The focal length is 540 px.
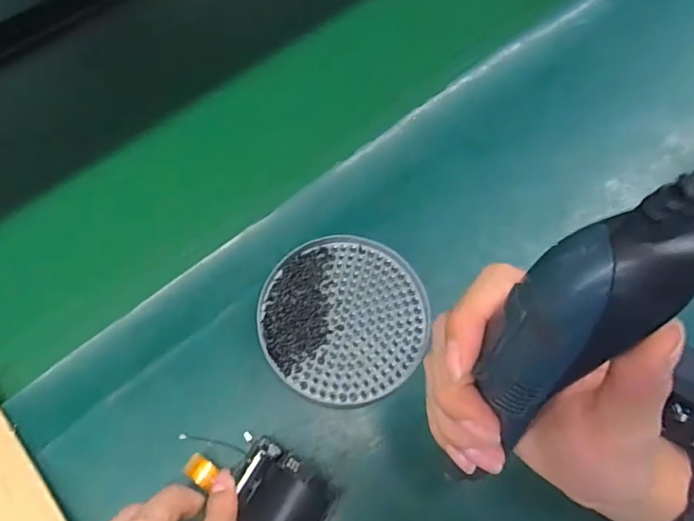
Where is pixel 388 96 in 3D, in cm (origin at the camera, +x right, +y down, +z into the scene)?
(3.5, -14.5, 46.3)

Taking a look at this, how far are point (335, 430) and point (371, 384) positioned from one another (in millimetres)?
38

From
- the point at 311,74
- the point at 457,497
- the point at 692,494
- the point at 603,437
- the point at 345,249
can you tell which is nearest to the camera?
the point at 603,437

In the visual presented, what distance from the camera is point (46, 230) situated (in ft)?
1.360

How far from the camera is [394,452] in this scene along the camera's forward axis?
0.350 m

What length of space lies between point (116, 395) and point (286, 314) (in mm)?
123

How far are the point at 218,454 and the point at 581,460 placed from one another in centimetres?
21.4

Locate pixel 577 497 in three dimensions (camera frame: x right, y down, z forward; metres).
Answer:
(0.107, 0.109, 0.266)

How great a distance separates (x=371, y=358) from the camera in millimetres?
368

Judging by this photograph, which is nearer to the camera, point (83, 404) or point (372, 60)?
point (83, 404)

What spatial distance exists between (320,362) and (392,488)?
87 millimetres

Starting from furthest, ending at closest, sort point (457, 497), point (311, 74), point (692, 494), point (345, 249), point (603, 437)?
point (311, 74) > point (345, 249) > point (457, 497) > point (692, 494) > point (603, 437)

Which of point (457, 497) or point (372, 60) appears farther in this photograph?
point (372, 60)

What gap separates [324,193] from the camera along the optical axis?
0.403 meters

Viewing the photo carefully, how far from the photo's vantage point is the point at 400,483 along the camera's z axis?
34.4cm

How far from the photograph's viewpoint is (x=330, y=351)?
0.368 metres

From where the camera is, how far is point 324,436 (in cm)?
36.0

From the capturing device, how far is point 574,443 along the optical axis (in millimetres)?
237

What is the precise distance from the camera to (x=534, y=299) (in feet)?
0.621

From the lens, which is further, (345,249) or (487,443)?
(345,249)

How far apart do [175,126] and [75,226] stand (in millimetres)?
115

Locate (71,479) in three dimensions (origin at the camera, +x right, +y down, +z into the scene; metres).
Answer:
(-0.171, 0.134, 0.339)

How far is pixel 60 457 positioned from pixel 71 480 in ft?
0.055
